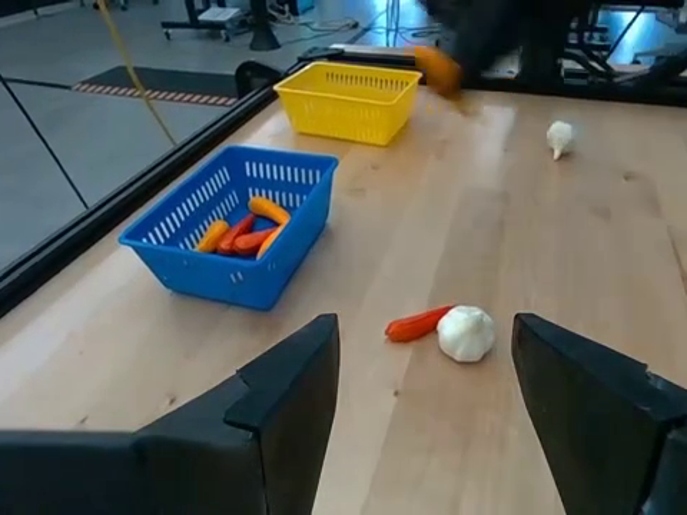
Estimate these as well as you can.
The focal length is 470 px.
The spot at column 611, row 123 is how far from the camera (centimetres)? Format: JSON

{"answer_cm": 55.5}

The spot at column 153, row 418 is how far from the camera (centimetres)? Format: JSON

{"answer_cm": 28.5}

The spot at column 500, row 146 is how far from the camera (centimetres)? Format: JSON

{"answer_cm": 52.5}

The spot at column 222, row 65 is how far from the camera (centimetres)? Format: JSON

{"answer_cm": 345.9}

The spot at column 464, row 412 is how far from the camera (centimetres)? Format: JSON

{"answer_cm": 26.8}

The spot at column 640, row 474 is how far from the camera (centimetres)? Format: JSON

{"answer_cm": 5.9}

